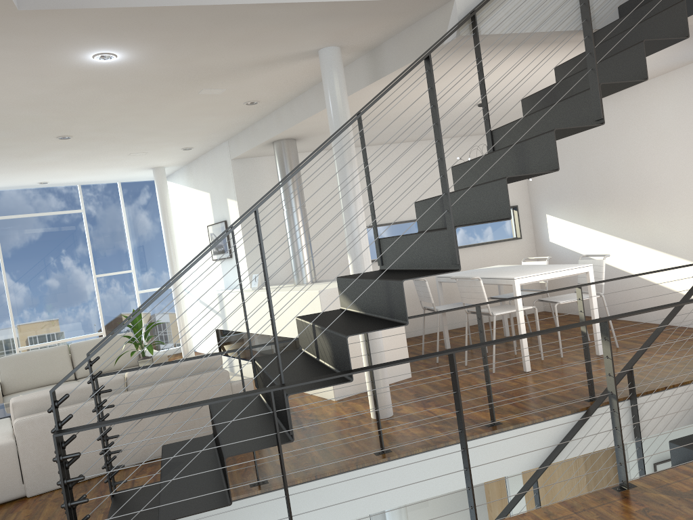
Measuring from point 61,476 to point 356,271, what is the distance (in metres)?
2.31

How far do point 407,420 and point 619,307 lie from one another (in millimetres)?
3327

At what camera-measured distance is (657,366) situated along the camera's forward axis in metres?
4.19

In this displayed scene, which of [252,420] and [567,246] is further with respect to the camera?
[567,246]

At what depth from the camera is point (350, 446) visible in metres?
3.47

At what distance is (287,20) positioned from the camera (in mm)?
3259

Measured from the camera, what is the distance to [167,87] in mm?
4141

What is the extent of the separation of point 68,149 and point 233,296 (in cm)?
205

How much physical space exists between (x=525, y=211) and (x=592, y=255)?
2.18m

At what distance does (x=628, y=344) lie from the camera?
498 cm

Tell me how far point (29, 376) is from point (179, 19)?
4.14m

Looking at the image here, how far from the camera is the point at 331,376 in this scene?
210 centimetres

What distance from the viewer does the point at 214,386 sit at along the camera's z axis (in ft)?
13.0

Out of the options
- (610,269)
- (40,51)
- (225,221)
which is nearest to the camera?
(40,51)

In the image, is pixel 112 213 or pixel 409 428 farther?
pixel 112 213

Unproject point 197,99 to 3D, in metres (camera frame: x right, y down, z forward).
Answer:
(-1.13, -1.34, 4.56)

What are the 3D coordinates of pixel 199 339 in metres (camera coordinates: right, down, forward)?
(-1.95, 0.85, 7.98)

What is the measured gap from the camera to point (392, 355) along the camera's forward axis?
483 cm

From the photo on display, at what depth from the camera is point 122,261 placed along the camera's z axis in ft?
26.3

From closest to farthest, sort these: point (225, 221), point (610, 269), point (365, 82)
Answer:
point (365, 82) < point (610, 269) < point (225, 221)

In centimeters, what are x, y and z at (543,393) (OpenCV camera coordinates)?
(130, 77, 396)

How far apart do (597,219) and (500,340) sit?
175 inches

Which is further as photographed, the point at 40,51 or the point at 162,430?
the point at 162,430
